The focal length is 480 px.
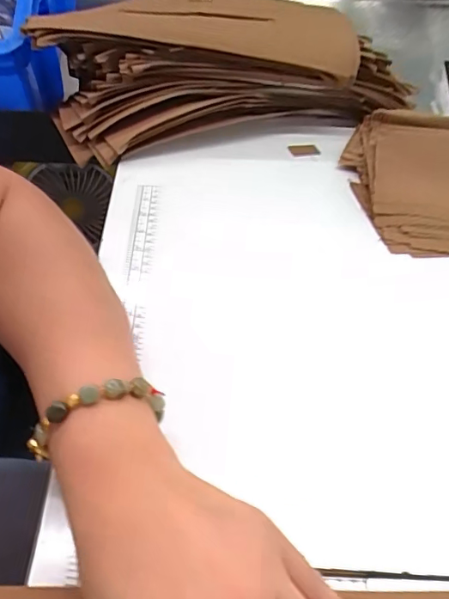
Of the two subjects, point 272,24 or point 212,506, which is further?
point 272,24

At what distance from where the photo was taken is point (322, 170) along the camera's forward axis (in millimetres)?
539

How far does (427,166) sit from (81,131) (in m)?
0.348

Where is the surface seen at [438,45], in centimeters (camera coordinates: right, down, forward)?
(38.7, -46.6, 94.1)

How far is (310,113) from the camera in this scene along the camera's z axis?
1.931 feet

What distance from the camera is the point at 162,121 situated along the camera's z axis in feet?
1.675

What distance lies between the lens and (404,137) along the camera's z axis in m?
0.514

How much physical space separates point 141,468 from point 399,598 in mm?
141

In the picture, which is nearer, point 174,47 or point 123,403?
point 123,403

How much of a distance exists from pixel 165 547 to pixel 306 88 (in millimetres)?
515

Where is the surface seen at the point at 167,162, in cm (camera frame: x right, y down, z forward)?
(-6.1, -14.5, 51.2)

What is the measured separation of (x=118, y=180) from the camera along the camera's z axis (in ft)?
1.575

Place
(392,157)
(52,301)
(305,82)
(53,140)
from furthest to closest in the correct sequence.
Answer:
(53,140) → (305,82) → (392,157) → (52,301)

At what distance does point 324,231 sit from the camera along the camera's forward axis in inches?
22.53

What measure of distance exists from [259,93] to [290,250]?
181 millimetres

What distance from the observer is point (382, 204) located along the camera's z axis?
1.533 feet

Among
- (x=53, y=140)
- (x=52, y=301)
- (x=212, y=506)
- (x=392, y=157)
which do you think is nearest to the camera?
(x=212, y=506)

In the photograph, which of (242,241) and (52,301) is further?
(242,241)

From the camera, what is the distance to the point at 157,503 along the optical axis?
0.210 metres

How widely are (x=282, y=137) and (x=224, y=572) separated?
482 mm

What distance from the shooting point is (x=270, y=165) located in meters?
0.534

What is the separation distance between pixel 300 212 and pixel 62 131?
280mm

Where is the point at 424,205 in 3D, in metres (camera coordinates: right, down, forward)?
(0.180, -0.085, 0.462)
